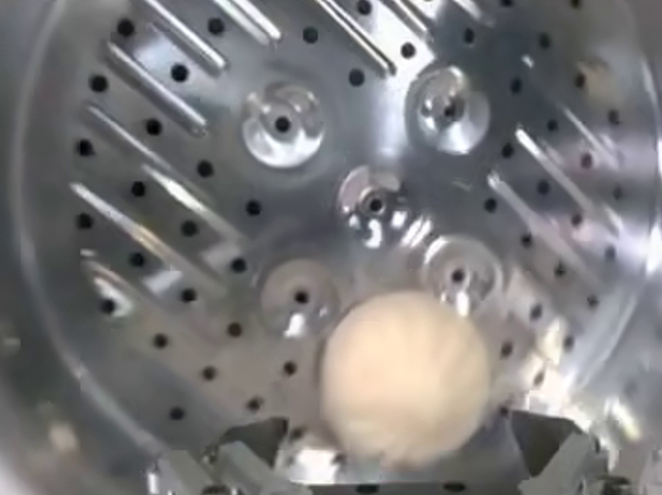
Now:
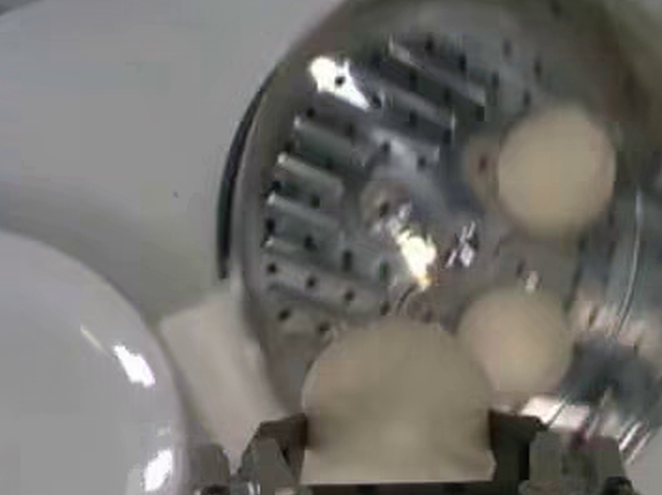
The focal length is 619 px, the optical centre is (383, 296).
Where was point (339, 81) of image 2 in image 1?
out of view
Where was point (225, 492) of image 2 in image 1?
on the gripper
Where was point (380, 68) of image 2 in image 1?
out of view
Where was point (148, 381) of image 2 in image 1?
out of view
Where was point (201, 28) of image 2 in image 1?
out of view
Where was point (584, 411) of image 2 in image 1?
out of view
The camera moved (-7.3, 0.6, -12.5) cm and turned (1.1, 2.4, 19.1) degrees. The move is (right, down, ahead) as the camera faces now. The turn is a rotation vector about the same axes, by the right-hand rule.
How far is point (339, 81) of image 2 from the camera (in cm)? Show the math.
Match in image 1: out of view, so can't triangulate
Depth ~ 35.7 cm
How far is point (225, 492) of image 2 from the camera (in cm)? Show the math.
Match in image 1: it moves with the camera, so can't triangulate
Depth ~ 15.0 cm
